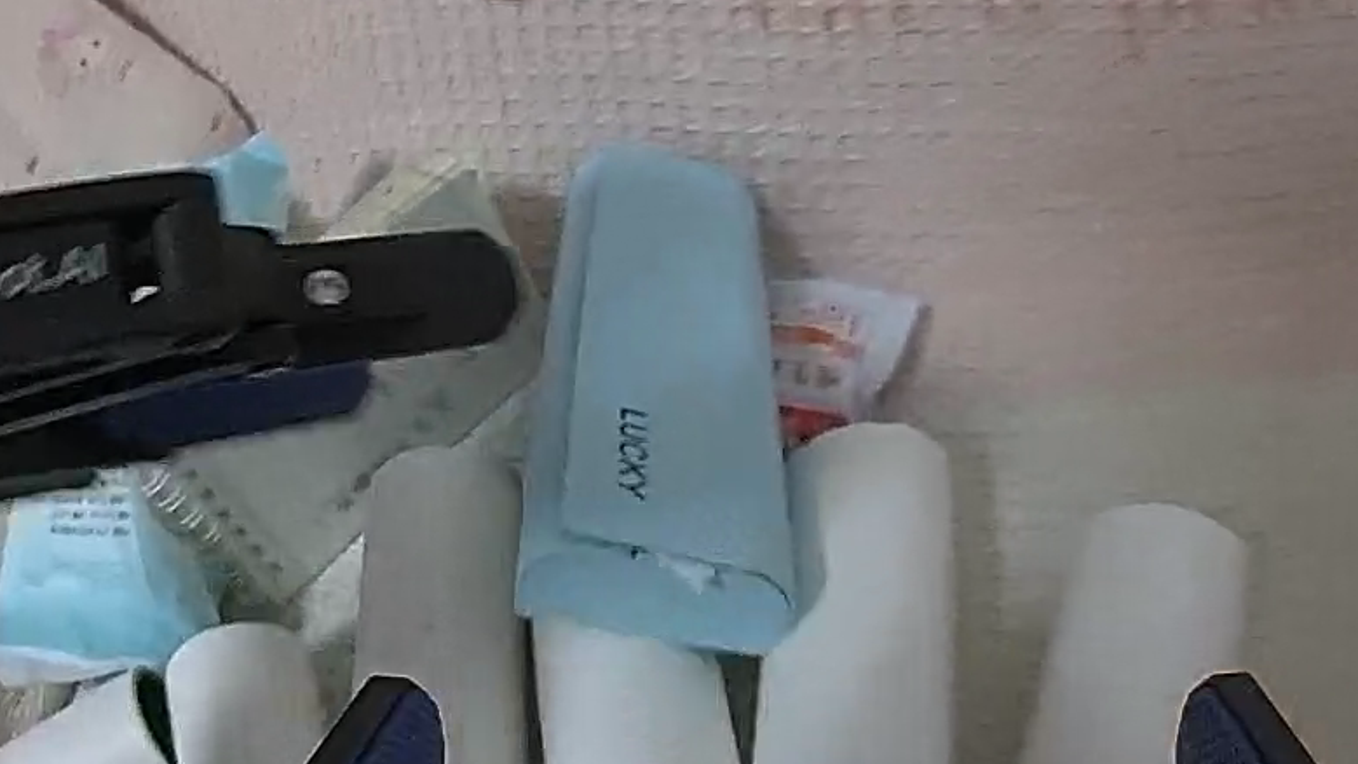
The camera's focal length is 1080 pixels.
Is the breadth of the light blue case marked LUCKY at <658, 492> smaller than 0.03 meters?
no

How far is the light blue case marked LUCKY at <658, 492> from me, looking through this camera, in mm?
220 millimeters

